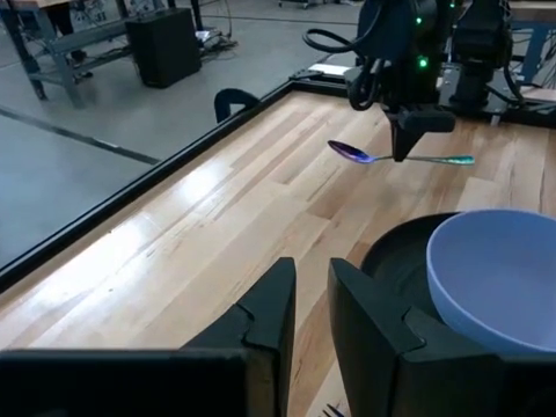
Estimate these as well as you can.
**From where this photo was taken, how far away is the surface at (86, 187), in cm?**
240.6 cm

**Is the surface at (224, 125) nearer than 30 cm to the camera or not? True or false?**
False

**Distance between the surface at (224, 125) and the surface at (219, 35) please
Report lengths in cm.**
448.0 cm

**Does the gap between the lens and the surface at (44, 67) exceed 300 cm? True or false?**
True

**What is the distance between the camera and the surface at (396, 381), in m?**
0.058 m

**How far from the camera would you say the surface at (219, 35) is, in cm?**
466.9 cm

